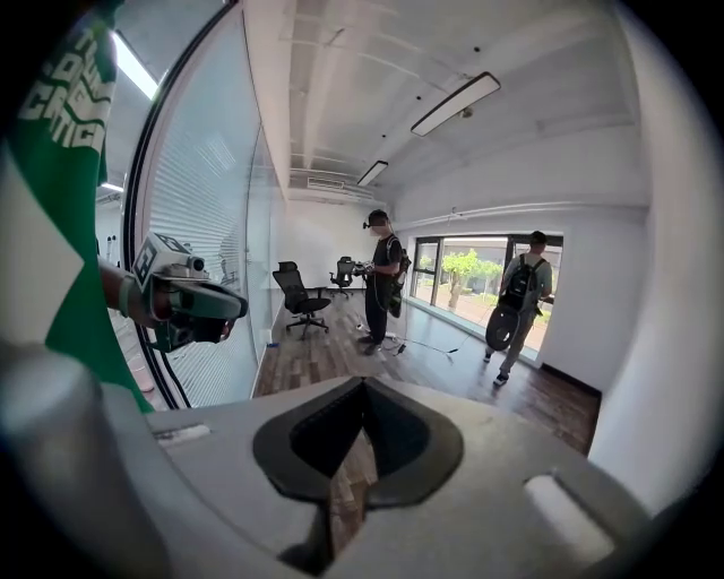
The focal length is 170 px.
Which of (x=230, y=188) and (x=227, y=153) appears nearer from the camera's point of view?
(x=227, y=153)

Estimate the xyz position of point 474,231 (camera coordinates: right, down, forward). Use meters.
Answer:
(2.031, -1.060, 2.709)

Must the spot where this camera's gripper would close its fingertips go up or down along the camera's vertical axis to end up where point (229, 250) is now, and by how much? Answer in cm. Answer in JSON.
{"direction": "up", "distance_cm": 30.3}

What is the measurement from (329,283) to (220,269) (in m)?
4.101

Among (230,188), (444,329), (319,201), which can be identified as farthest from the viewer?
(319,201)

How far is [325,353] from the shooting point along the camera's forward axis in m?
1.971

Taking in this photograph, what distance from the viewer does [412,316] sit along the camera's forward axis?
3564 mm

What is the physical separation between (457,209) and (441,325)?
2.223 meters

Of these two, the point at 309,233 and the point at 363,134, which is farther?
the point at 309,233

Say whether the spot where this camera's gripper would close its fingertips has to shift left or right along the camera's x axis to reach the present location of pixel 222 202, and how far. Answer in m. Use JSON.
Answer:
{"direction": "left", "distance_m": 0.782}

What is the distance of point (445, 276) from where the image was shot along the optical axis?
12.429 ft

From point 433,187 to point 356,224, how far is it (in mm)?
2374

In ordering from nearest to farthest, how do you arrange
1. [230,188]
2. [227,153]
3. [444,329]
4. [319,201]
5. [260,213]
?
[227,153] < [230,188] < [260,213] < [444,329] < [319,201]

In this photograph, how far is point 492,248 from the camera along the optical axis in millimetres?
2625

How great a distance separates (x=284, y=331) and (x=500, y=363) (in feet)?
10.107

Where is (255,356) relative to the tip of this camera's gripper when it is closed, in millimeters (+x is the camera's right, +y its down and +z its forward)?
(-1020, 590, 1302)

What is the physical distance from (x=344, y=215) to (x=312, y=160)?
68.60 inches

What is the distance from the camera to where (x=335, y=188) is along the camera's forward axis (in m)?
4.059

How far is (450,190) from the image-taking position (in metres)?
2.850

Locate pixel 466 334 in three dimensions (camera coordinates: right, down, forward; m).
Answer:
(1.863, 0.808, 2.753)

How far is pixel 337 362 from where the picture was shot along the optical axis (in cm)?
181.3

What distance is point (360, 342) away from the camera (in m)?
2.329

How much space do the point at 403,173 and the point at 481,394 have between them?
14.501 feet

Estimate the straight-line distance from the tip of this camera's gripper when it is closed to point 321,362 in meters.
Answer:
1.903

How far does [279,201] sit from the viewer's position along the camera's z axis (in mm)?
3033

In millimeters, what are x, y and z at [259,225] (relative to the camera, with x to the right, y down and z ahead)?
(-1168, -721, 1695)

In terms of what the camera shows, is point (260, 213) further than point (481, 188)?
No
